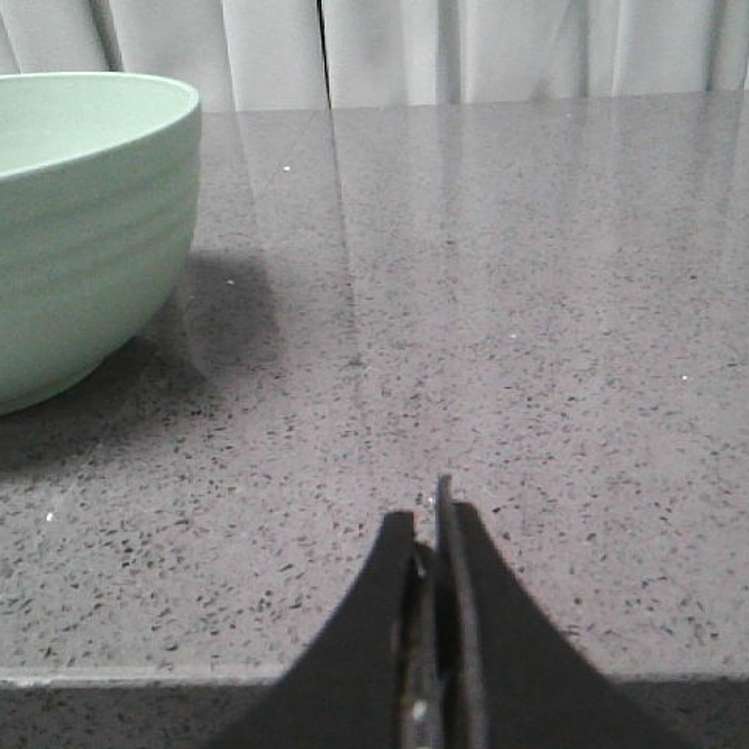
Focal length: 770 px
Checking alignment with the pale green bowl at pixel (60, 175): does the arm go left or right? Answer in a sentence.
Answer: It's left for the pale green bowl.
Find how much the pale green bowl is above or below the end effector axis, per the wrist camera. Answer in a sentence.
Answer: Jog 4.2 cm up.
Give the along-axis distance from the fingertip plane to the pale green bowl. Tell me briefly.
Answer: 12.1 cm ahead.
